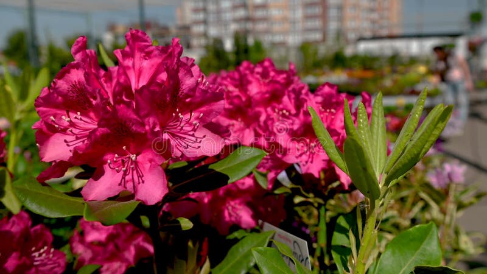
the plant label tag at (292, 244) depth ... 0.63 metres
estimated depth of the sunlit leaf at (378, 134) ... 0.54 metres
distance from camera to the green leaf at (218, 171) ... 0.60 metres
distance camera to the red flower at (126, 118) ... 0.53 metres
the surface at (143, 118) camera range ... 0.53 metres
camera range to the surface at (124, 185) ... 0.55 metres
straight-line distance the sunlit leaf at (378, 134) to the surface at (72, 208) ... 0.25 metres
